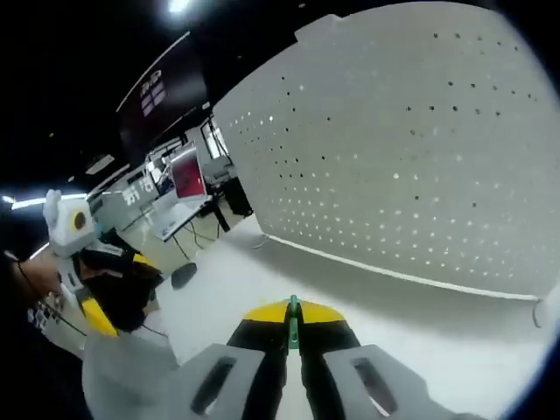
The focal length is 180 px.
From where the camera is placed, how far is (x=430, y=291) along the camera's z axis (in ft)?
0.702

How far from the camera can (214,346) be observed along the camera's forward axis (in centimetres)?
5.4

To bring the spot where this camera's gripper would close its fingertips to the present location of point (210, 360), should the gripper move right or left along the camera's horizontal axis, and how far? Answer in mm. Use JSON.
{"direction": "left", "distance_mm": 40}

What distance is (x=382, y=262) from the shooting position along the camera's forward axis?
0.278 m

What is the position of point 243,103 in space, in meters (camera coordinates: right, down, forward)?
(-0.088, -0.205, 0.289)

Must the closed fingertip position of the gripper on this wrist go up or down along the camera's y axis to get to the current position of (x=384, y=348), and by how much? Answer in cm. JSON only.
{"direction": "down", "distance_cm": 12.3}

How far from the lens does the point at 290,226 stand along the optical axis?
41.0cm

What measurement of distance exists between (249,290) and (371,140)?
34.7cm

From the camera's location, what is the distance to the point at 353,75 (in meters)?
0.153

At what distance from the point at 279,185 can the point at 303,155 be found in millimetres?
97

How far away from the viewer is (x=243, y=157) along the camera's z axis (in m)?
0.384

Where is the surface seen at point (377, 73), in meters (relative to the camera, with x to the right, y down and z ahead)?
(0.089, -0.146, 0.135)

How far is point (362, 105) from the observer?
16.9cm

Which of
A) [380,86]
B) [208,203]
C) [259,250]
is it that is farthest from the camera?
[208,203]

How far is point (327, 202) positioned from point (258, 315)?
23.5 centimetres

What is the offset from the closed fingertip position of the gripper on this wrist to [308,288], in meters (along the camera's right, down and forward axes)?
(0.020, 0.080, 0.194)

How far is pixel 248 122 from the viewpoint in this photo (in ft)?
1.020

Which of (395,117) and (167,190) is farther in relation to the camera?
(167,190)

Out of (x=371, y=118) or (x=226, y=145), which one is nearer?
(x=371, y=118)

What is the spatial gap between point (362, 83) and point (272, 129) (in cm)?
17.0

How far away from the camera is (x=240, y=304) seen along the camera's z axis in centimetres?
32.8

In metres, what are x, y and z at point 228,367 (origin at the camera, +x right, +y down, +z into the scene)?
(-0.022, 0.052, 0.045)

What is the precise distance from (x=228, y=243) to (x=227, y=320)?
29.3 cm

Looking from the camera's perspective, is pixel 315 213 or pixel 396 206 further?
pixel 315 213

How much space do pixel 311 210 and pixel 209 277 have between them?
0.321 m

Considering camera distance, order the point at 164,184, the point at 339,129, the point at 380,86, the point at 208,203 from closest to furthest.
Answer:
the point at 380,86
the point at 339,129
the point at 208,203
the point at 164,184

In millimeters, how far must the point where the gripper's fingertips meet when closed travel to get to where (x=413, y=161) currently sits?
172
